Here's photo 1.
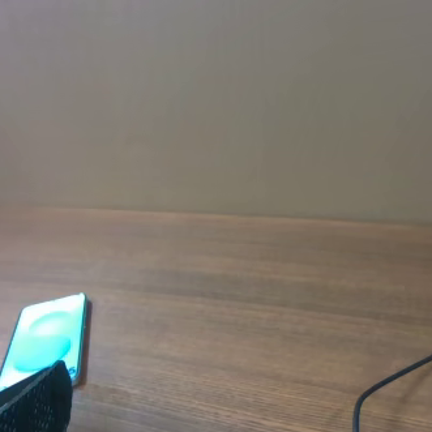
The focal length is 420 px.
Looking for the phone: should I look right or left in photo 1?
left

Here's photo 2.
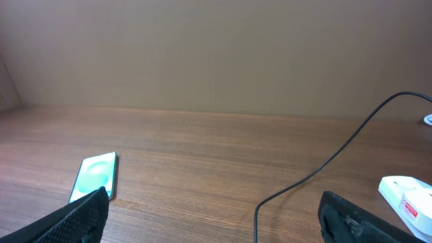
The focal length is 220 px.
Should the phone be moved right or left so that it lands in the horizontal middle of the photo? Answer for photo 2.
right

